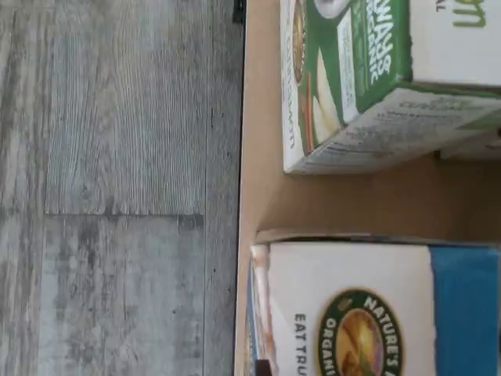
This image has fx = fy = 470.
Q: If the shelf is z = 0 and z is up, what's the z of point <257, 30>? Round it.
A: about 0 centimeters
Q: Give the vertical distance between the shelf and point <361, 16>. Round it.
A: about 18 centimeters
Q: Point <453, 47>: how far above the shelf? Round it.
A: about 20 centimeters
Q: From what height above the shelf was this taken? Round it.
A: about 32 centimeters
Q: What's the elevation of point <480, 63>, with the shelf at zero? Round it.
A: about 20 centimeters
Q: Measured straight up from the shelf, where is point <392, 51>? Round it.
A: about 20 centimeters
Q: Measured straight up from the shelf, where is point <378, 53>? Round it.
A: about 19 centimeters
